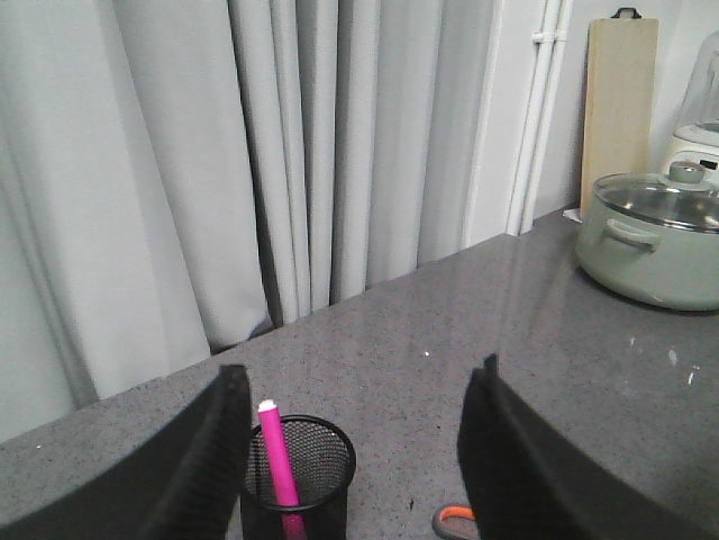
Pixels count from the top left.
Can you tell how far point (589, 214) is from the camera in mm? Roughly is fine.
868 millimetres
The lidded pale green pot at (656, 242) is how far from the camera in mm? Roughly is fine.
759 millimetres
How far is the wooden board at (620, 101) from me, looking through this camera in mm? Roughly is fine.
1149 millimetres
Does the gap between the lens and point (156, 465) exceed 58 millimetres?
yes
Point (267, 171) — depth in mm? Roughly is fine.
638 millimetres
